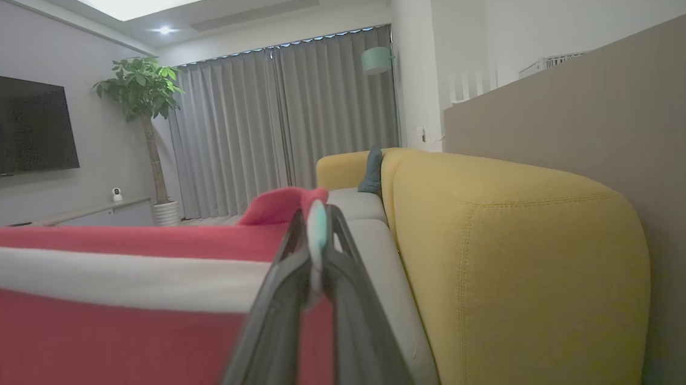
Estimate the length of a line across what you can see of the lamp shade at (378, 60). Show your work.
Physical size ≈ 29.9 cm
Opposite edges: (361, 62), (391, 59)
Size in pixels = √((391 - 361)² + (62 - 59)²) = 30 px
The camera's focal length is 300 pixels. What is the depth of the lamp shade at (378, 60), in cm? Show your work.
Depth = focal length × physical size / size in pixels = 300 × 29.9 / 30 = 299.0 cm
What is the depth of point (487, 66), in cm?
160.6
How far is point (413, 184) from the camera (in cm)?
94.2
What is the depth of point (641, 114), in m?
0.44
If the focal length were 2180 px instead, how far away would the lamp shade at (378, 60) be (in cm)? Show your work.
Depth = focal length × physical size / size in pixels = 2180 × 29.9 / 30 = 2172.7 cm
